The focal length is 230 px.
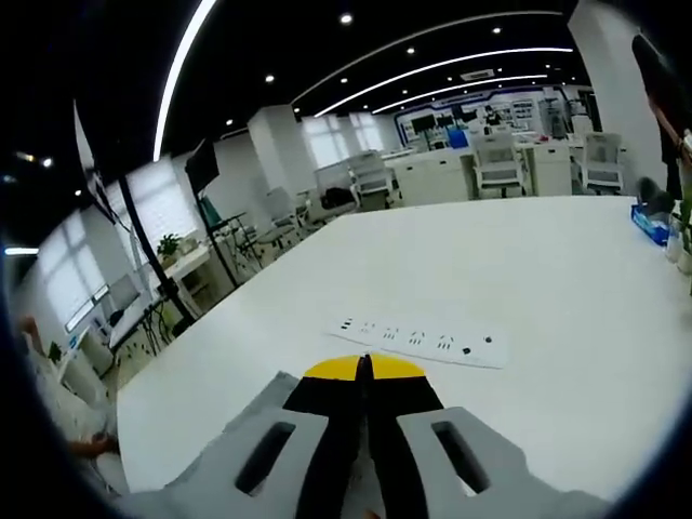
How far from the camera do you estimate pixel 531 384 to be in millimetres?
165

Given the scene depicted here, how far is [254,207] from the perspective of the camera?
4505mm

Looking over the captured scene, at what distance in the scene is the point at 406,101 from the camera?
528.9 cm

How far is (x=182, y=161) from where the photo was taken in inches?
136.64

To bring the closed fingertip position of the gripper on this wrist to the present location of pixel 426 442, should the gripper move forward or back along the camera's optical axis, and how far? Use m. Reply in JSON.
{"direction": "back", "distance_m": 0.085}

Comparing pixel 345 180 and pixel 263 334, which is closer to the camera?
pixel 263 334

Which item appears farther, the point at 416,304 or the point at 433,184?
the point at 433,184

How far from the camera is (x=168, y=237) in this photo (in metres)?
2.242

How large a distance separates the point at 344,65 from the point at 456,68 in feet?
10.564

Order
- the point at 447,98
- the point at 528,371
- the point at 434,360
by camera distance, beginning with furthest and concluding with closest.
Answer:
1. the point at 447,98
2. the point at 434,360
3. the point at 528,371

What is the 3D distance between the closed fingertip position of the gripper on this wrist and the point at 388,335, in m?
0.212

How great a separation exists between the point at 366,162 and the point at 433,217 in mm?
2196

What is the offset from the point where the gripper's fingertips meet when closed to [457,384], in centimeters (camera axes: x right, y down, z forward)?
(10.2, 9.6, 8.5)

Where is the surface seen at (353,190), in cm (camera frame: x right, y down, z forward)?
(-5.8, -68.1, 249.2)

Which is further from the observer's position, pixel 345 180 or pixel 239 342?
pixel 345 180

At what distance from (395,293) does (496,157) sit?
227.3cm

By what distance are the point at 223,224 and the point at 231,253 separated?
495 mm

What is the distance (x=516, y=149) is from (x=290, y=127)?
4.061 m

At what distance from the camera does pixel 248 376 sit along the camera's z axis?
1.034 feet

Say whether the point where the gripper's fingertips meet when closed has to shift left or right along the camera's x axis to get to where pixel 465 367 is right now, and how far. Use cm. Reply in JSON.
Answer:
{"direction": "right", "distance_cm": 11.8}

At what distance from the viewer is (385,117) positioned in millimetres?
5686

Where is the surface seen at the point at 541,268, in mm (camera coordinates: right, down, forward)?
(326, 30, 313)

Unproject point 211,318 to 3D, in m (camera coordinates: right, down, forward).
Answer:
(-0.431, 0.195, 0.553)

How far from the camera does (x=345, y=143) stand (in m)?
5.795

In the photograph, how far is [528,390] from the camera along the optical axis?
16.1cm

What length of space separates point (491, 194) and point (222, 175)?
15.807 feet

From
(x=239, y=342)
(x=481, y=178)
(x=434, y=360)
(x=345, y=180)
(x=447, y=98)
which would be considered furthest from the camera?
(x=447, y=98)
